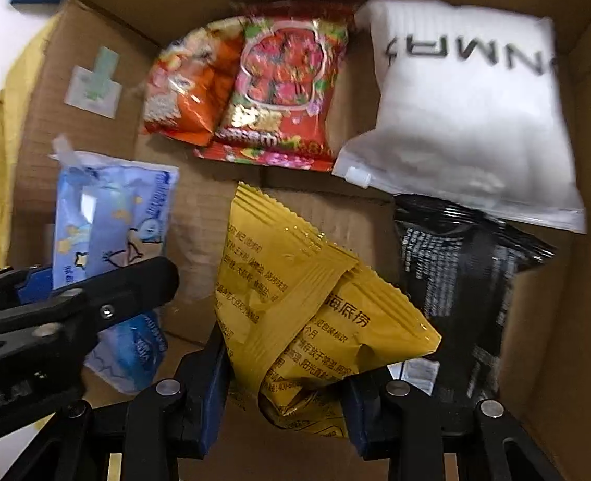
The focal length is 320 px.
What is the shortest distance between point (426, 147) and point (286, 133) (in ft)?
0.236

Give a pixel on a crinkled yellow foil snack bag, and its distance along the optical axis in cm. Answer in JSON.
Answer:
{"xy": [310, 313], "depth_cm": 8.5}

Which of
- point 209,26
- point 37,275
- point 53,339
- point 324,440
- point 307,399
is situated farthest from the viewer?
point 324,440

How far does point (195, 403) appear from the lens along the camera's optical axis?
2.75 inches

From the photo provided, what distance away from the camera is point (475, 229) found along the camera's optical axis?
127 millimetres

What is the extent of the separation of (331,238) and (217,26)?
143 millimetres

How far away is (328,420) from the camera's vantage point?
3.64 inches

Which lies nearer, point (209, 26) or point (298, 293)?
point (298, 293)

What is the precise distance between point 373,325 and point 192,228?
0.537 feet

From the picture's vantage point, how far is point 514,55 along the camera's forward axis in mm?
93

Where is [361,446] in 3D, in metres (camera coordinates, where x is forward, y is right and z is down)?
(0.065, 0.017, 0.050)

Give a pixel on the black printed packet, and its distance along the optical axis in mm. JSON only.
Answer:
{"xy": [456, 287], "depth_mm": 127}

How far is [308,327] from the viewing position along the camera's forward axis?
0.279 ft

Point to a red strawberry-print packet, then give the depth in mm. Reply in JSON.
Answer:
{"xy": [284, 94], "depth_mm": 159}

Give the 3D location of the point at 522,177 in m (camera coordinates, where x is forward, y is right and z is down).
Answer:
(0.108, 0.096, -0.026)

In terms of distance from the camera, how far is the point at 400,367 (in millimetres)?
156

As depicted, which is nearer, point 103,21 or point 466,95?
point 466,95

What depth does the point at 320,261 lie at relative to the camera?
0.303 feet

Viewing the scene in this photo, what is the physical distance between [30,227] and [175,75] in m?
0.135

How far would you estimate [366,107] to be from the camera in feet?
0.568
